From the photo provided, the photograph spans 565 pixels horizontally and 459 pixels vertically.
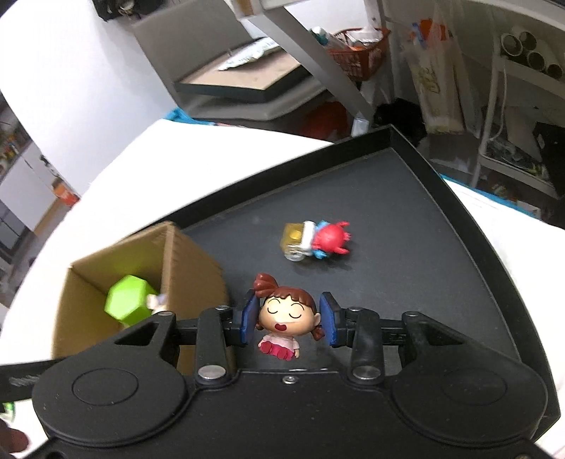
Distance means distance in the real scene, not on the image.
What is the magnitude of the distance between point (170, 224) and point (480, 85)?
61.5cm

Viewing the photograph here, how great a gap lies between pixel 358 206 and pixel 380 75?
1.745 feet

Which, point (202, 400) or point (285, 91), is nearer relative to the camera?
point (202, 400)

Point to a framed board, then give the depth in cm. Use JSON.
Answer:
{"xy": [247, 78], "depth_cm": 59.7}

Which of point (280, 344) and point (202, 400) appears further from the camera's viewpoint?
point (280, 344)

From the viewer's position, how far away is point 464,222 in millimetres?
194

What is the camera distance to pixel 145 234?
0.188 meters

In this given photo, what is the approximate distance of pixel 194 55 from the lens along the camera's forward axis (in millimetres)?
673

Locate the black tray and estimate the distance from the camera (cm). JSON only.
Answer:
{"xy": [459, 247], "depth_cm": 20.4}

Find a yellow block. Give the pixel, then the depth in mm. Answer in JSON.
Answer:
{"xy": [292, 236], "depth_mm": 238}

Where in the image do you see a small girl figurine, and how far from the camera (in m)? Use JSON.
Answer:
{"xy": [285, 318], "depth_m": 0.119}

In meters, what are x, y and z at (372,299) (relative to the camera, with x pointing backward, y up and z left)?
(-0.205, -0.055, -0.068)

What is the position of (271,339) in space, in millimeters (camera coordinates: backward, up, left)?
(-121, -52, 9)

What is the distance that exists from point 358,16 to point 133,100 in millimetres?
1341

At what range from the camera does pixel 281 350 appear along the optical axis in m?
0.117

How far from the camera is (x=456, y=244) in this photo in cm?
20.7

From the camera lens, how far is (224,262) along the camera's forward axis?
271mm

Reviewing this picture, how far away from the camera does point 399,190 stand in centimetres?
25.8

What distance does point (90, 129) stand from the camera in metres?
1.093

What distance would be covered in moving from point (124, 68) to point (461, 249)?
1.730m

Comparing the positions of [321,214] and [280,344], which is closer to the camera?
[280,344]

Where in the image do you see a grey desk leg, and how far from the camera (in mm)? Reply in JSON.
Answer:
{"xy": [318, 60], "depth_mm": 384}
